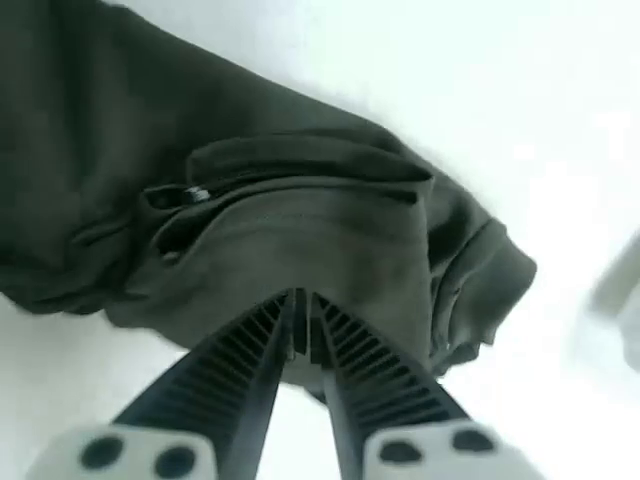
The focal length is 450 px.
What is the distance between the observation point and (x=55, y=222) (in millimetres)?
177

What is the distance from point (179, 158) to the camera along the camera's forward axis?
0.578 ft

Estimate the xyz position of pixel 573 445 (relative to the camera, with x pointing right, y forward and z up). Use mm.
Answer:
(118, 220, -100)

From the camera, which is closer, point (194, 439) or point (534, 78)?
point (194, 439)

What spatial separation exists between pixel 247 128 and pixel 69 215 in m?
0.077

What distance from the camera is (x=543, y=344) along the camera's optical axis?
20.7cm

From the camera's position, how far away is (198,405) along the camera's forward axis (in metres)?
0.086

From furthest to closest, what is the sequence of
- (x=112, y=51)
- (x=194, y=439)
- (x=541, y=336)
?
(x=541, y=336) → (x=112, y=51) → (x=194, y=439)

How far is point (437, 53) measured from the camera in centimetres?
17.8

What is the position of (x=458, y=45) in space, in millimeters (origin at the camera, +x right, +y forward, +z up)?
(50, 177, 76)

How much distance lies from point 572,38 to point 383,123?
0.261ft

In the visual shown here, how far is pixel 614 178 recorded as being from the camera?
0.619 ft

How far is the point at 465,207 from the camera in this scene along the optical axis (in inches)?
6.67

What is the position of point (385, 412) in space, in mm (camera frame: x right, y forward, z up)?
(10, 85, -32)

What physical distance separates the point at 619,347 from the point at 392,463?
0.600 ft

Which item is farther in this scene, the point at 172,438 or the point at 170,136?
the point at 170,136

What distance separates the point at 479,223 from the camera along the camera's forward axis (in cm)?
16.9

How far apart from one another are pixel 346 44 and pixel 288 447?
185 mm

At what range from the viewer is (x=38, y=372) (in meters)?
0.210

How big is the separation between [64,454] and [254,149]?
0.122 m

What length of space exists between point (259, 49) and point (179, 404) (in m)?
0.139

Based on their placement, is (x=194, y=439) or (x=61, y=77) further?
(x=61, y=77)

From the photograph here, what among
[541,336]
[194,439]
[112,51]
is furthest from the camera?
[541,336]
